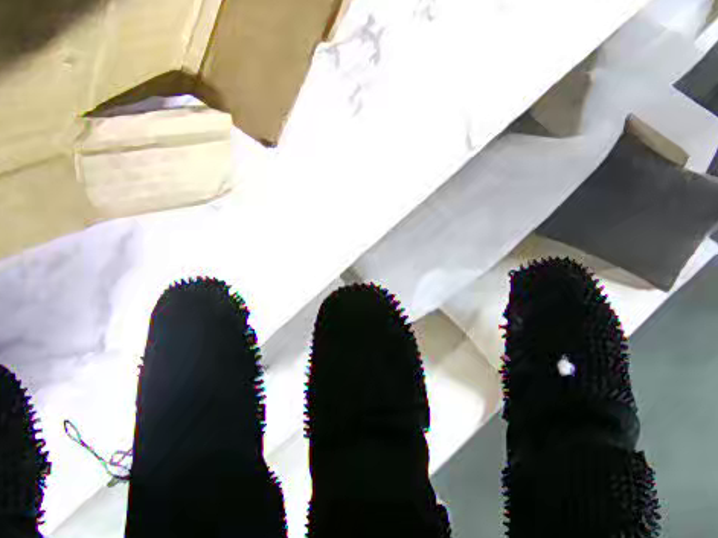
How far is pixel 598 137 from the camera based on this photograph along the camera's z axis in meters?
0.97

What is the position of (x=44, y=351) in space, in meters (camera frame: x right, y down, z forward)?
(-0.106, 0.028, 0.287)

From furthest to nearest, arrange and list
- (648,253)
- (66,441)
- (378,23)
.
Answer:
1. (648,253)
2. (66,441)
3. (378,23)

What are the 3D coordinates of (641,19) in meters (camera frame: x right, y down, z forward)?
(0.363, -0.321, 1.058)

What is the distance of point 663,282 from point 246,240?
601mm

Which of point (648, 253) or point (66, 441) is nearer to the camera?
point (66, 441)

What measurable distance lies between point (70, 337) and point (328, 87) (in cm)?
12.9

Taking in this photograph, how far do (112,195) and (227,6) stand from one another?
0.223 feet

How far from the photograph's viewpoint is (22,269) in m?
0.24

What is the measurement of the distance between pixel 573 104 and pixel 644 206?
0.17m

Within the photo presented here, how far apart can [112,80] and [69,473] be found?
0.777ft

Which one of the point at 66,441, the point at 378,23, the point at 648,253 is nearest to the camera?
the point at 378,23

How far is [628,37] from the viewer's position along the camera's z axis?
42.00 inches

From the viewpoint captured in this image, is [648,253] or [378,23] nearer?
[378,23]

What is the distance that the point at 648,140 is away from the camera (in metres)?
0.99

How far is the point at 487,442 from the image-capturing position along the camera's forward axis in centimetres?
74.5

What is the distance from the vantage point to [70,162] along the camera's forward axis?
222mm

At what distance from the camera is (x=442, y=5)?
0.34 metres

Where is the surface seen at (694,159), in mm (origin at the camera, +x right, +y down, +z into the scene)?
(400, -131, 978)

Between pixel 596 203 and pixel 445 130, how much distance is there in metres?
0.47

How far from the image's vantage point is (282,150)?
0.32 m

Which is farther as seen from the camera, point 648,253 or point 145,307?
point 648,253

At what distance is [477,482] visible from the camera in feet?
2.38
